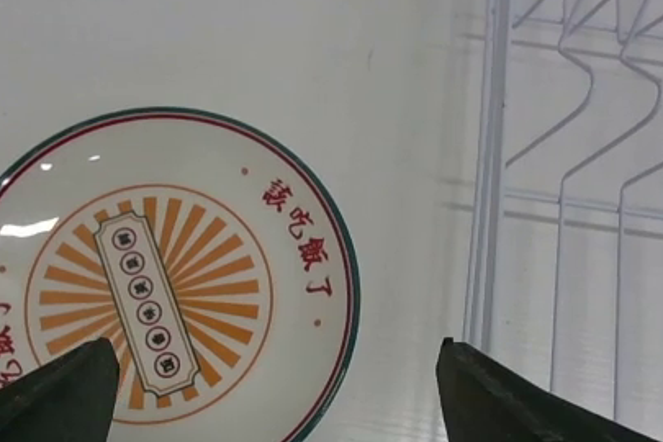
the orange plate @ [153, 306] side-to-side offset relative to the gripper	left 6.8cm
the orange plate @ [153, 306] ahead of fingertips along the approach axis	11.7cm
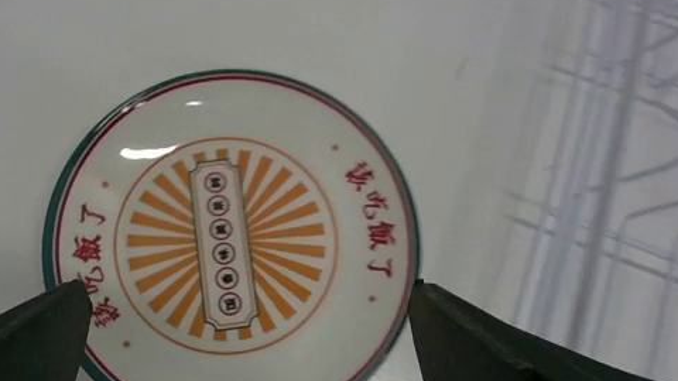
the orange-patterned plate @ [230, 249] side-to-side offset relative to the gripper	left 1.5cm
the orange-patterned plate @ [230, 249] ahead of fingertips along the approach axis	10.9cm
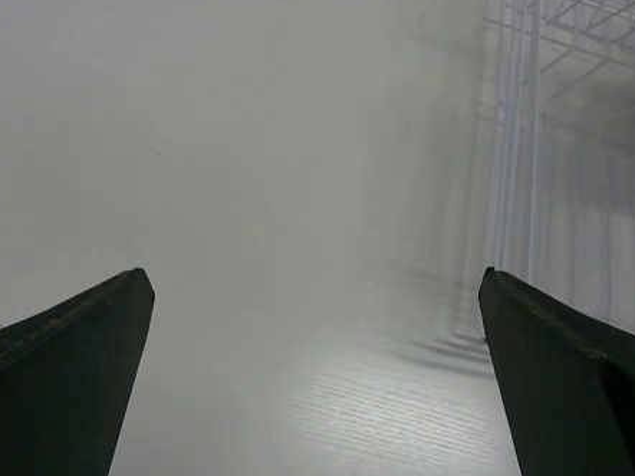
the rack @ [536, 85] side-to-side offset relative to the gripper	right 18.7cm
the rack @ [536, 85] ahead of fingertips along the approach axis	32.8cm
